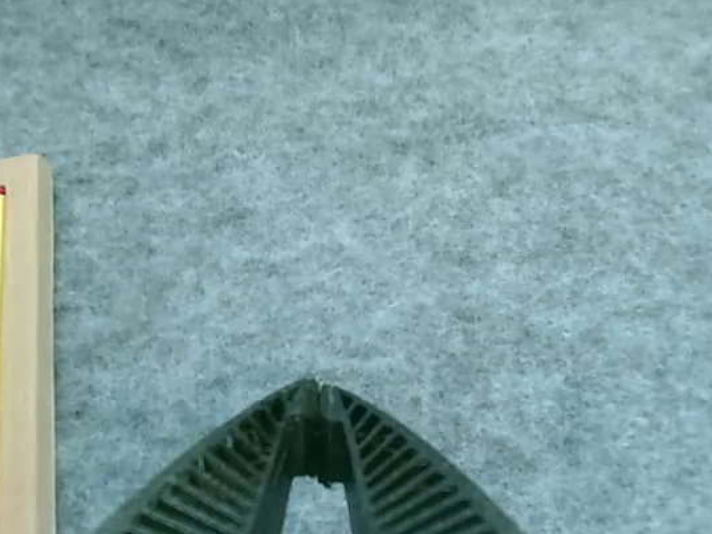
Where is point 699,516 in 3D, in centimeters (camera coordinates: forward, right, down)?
(13.9, 8.1, 5.9)

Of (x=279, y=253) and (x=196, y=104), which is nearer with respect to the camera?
(x=279, y=253)

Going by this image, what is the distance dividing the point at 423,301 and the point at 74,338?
0.316ft

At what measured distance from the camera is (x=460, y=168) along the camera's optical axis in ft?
0.58

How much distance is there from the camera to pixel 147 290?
0.553 feet

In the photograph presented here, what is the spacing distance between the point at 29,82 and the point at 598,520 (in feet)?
0.70

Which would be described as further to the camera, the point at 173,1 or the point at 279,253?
the point at 173,1

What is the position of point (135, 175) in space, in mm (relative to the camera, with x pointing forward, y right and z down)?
(184, -67, -28)

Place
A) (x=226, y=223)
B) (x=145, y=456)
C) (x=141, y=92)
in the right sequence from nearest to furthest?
(x=145, y=456)
(x=226, y=223)
(x=141, y=92)

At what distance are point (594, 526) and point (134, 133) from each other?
17.1cm

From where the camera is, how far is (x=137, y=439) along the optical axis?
152 mm

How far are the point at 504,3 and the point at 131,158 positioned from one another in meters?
0.13

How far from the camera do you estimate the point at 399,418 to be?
150 mm

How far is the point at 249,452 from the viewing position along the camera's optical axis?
10.3 cm

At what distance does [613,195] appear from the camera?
172 millimetres

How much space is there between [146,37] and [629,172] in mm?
161

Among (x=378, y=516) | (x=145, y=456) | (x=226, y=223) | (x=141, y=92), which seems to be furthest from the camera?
(x=141, y=92)

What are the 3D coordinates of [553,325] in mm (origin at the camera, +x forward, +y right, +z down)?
(158, 52, 16)

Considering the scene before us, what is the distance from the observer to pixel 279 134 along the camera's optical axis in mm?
187

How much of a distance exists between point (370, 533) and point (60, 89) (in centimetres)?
17.9

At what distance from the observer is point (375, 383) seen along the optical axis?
0.15 m

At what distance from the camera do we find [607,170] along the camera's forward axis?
0.17 metres

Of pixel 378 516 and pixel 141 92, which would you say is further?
pixel 141 92
